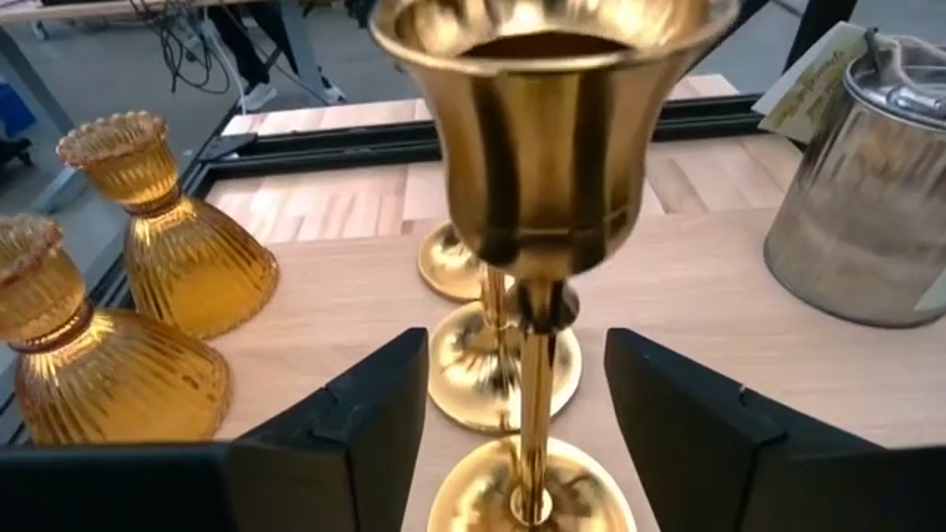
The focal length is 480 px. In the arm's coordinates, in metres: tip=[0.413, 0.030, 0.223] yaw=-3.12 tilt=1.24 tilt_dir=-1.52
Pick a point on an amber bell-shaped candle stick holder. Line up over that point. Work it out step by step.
Amber bell-shaped candle stick holder: at (201, 268)
Going straight down, the gripper lands at: (521, 353)
Error right in the image ≈ -0.141 m
Error up in the image ≈ 0.097 m
Image right, in the arm's axes = (cos(yaw), sin(yaw)) = (cos(-3.12), sin(-3.12)) = (-1.000, -0.022)
Image up, in the arm's axes = (-sin(yaw), cos(yaw)) = (0.022, -1.000)
Move = error right × image right + error up × image up = -0.141 × (-1.000, -0.022) + 0.097 × (0.022, -1.000) = (0.143, -0.094) m
New position = tip + move = (0.413, 0.030) + (0.143, -0.094) = (0.556, -0.064) m
Distance to move = √(0.143² + (-0.094)²) = 0.171 m
Lined up before moving (within 0.02 m)? 0.171 ≥ 0.02, so no
